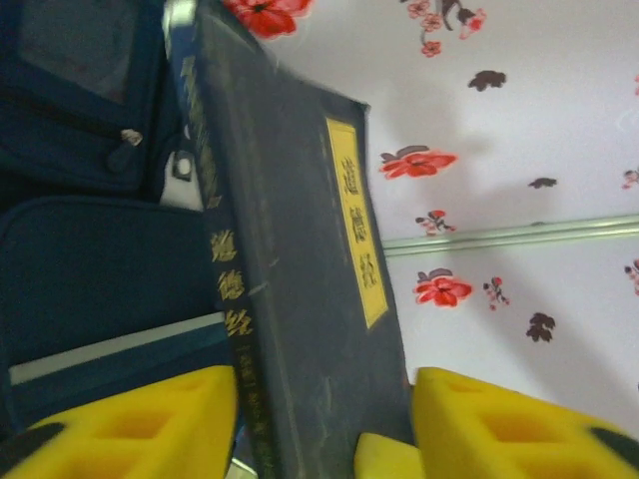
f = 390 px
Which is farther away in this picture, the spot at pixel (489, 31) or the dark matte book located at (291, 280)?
the spot at pixel (489, 31)
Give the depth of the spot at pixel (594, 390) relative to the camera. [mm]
663 millimeters
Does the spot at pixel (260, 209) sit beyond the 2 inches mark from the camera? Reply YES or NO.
YES
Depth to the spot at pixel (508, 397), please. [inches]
2.8 inches
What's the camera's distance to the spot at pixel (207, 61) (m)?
0.086 meters
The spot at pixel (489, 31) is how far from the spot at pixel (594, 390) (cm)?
61.3 centimeters
